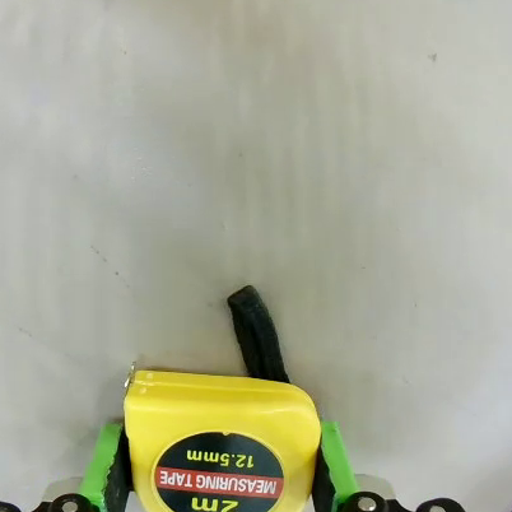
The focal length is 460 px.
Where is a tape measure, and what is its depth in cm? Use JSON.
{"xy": [222, 445], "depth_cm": 12.1}
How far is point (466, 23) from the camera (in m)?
0.109
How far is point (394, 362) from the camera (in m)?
0.148
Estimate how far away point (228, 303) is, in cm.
13.8
